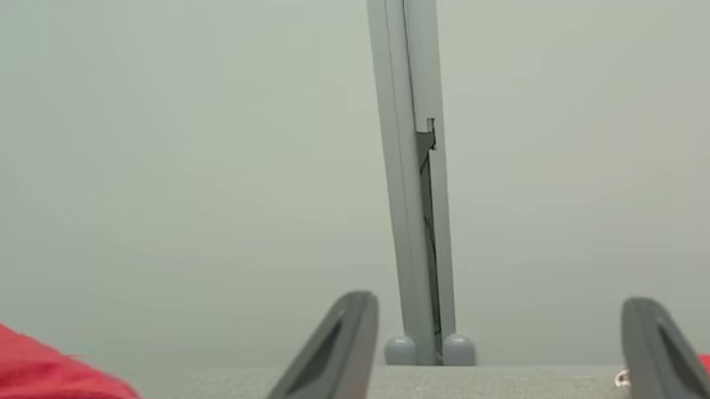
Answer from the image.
The point at [154, 147] — depth? In centimetres, please. Leave out the unit.
Answer: 75.9
Compute the depth of the point at [171, 131] in camera coordinates. In centimetres, please. Leave out the unit.
Answer: 75.0
Report the depth value at the point at [281, 240]. In centimetres, please. Leave out the unit.
Answer: 74.9
